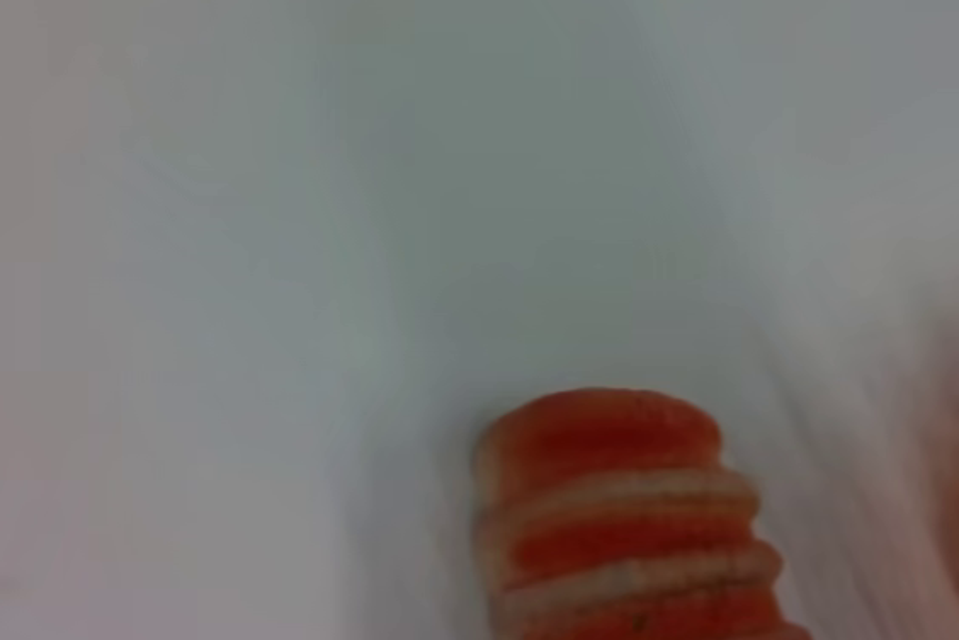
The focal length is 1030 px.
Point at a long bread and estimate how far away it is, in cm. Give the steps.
Location: (628, 525)
Edges: (476, 515), (755, 515)
Span in the image = 755 - 476 = 279 px
Real span ≈ 5.3 cm
Depth = focal length × real span / span in the image = 1030 × 5.3 / 279 = 19.6 cm
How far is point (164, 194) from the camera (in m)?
0.23
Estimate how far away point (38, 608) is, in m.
0.18
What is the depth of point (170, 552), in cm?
19.7
